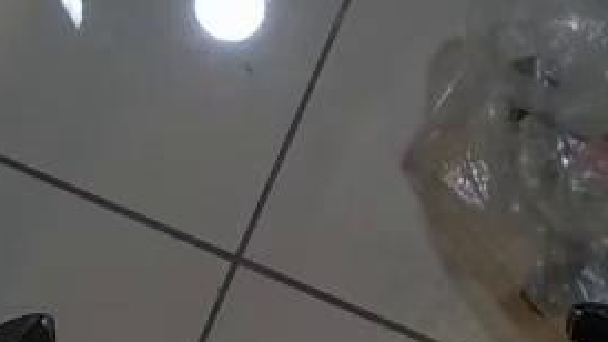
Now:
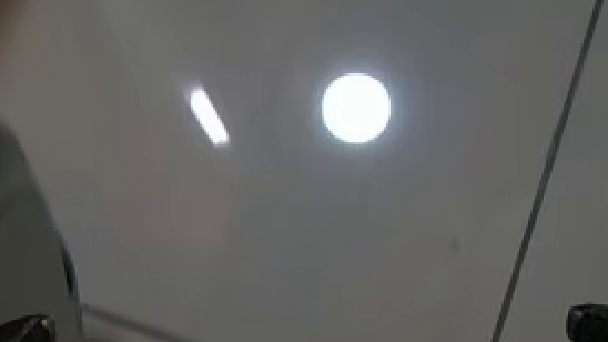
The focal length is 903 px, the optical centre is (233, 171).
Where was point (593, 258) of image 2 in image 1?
[381, 93]
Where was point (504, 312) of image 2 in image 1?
[291, 140]
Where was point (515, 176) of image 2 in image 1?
[318, 5]
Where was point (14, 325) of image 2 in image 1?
on the gripper
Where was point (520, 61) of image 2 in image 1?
out of view
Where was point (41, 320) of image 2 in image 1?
on the gripper
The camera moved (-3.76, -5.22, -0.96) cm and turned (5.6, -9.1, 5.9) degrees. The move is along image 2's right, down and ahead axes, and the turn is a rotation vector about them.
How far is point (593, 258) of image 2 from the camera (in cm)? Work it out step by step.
In image 1: (381, 93)
Lens distortion: small
With the camera's turn undone = (381, 93) rotated by (-5.6, 9.1, -5.9) degrees = (528, 157)
Shift in y = 157 - 258 = -101 px
Pixels from centre = 157 - 171 = -14 px
Depth = (focal length * move down - pixels from centre * move ahead) / shift = (903 * (-5.22) - (-14) * (-0.96)) / (-101) = (-4713.66 - 13.44) / (-101) = -4727.1 / (-101) = 46.8 cm
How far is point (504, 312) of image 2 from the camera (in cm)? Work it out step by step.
In image 1: (291, 140)
Lens distortion: small
With the camera's turn undone = (291, 140) rotated by (-5.6, 9.1, -5.9) degrees = (439, 215)
Shift in y = 215 - 312 = -97 px
Pixels from centre = 215 - 171 = 44 px
Depth = (focal length * move down - pixels from centre * move ahead) / shift = (903 * (-5.22) - 44 * (-0.96)) / (-97) = (-4713.66 - (-42.24)) / (-97) = -4671.42 / (-97) = 48.2 cm
